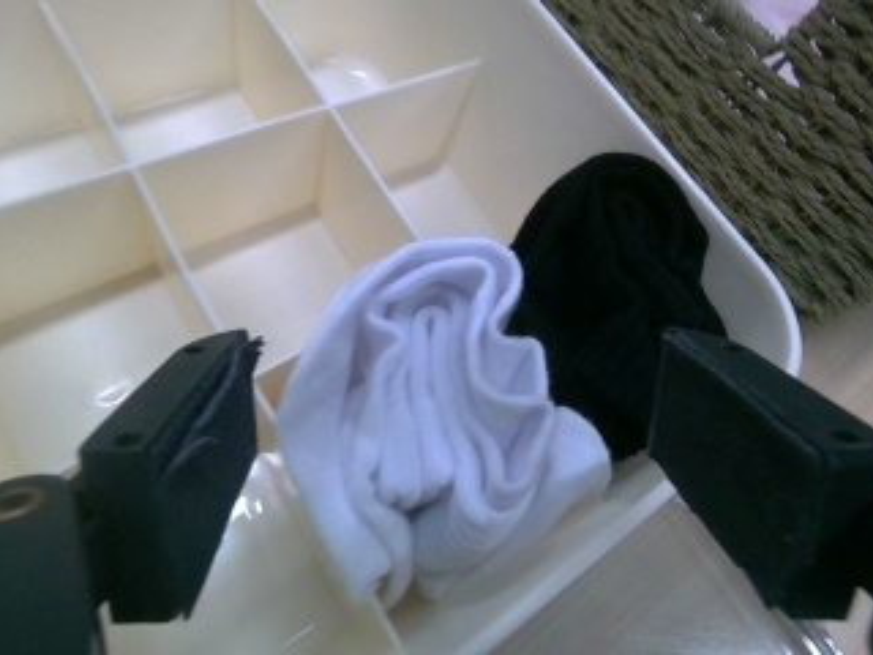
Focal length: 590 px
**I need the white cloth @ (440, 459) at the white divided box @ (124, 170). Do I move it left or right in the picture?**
Left.

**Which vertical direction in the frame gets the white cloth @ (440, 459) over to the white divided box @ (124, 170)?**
Up.

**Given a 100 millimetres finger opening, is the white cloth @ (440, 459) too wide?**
No.

